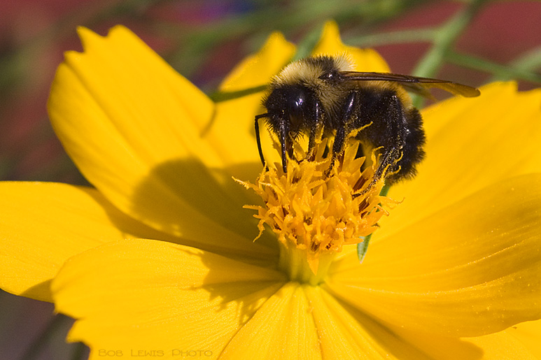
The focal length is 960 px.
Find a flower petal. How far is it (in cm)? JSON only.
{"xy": [147, 142], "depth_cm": 7.1}
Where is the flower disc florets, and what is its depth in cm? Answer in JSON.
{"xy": [320, 202], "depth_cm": 6.6}
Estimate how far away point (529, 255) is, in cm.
6.4
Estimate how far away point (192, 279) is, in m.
0.064
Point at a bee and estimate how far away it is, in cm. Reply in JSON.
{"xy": [349, 112], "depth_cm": 6.5}
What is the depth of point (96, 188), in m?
0.069
